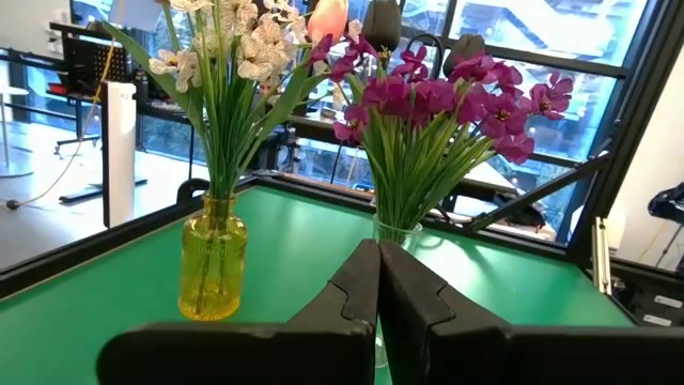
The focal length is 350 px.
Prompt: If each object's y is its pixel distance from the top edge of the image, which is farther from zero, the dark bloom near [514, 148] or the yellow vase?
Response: The yellow vase

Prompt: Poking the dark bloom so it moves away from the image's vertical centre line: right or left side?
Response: Left

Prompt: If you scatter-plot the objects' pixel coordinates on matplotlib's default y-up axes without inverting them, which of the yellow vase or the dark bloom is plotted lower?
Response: The dark bloom

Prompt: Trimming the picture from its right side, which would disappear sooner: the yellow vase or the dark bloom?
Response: The dark bloom

